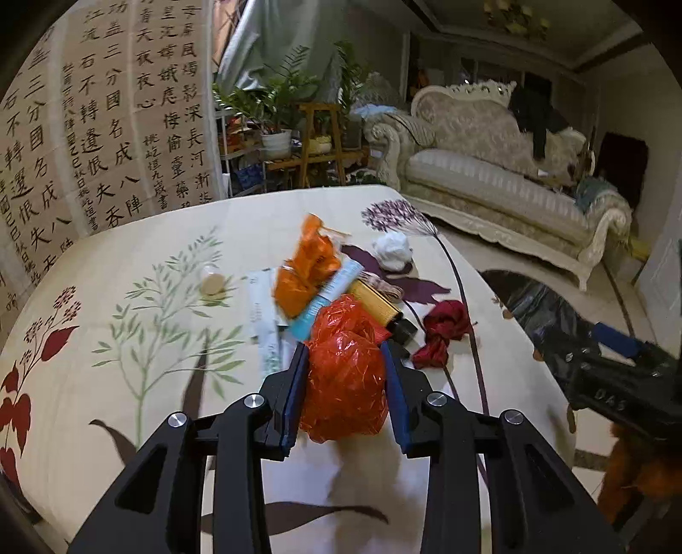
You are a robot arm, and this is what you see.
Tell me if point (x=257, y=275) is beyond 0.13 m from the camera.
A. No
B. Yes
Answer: B
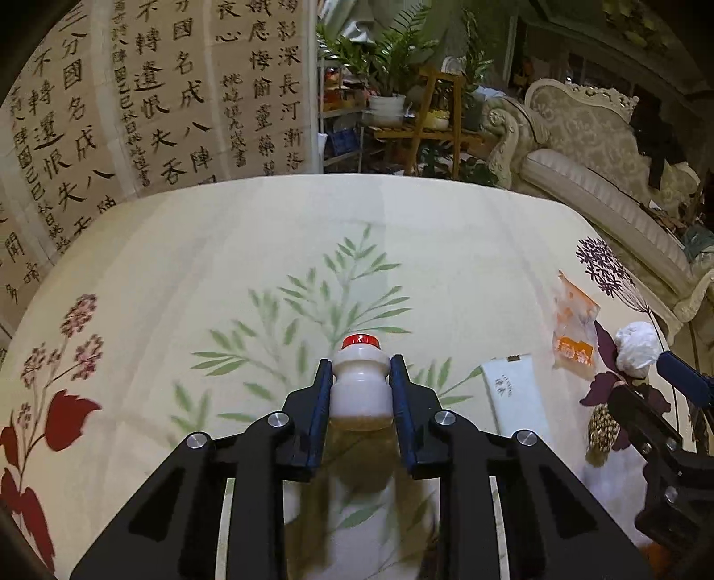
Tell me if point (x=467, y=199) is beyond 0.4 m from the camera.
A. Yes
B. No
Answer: B
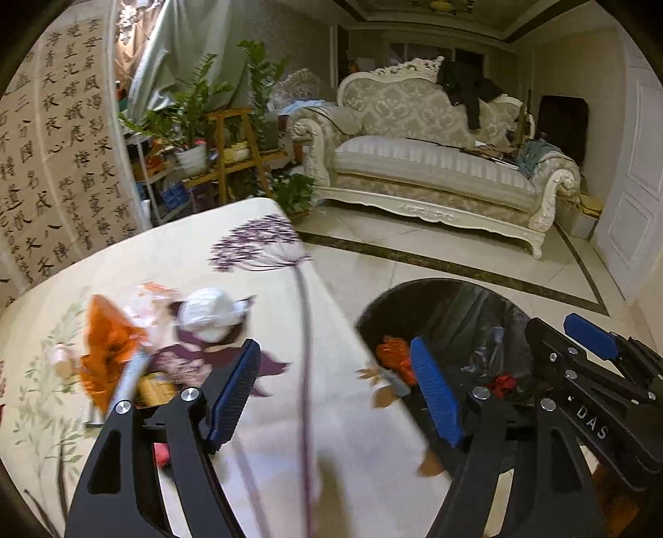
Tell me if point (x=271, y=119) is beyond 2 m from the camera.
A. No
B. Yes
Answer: A
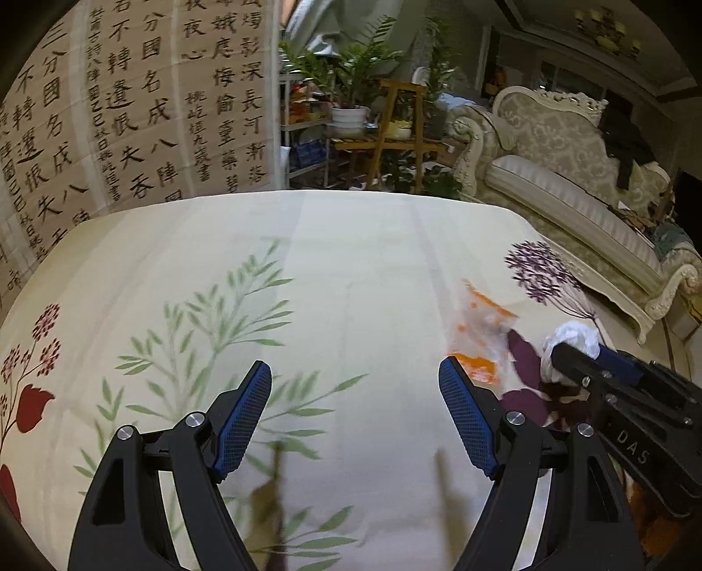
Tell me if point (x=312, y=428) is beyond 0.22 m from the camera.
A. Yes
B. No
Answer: B
